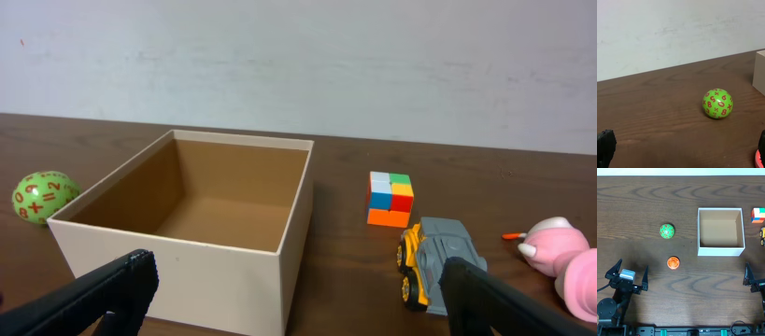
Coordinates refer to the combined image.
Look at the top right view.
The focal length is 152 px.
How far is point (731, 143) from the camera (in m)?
0.284
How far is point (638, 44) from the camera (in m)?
0.553
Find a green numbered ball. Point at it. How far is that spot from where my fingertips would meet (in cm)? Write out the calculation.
Where the fingertips would meet: pixel (682, 137), depth ≈ 9.5 cm
Green numbered ball: pixel (718, 103), depth ≈ 31.0 cm
Ahead = object depth - fingertip depth = 31.0 - 9.5 = 21.5 cm
Right of the fingertips ≈ 7.0 cm
Down from the fingertips ≈ 0.6 cm
Total distance = √(ahead² + right² + down²) = √(21.5² + 7.0² + 0.6²) = 22.6 cm
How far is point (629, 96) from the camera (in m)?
0.467
